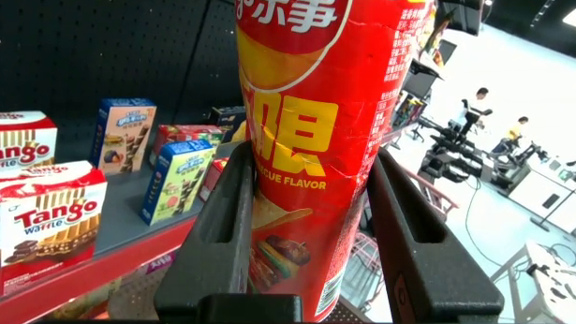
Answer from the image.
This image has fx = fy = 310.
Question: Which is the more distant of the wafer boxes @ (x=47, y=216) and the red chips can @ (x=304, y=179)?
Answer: The wafer boxes.

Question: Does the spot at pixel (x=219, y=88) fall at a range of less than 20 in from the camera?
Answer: No.

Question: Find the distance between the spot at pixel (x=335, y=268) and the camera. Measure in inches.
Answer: 5.0 in.

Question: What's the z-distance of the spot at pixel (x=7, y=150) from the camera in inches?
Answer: 14.5 in.

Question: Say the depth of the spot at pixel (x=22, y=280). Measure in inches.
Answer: 13.4 in.

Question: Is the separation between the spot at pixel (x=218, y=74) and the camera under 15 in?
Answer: No.

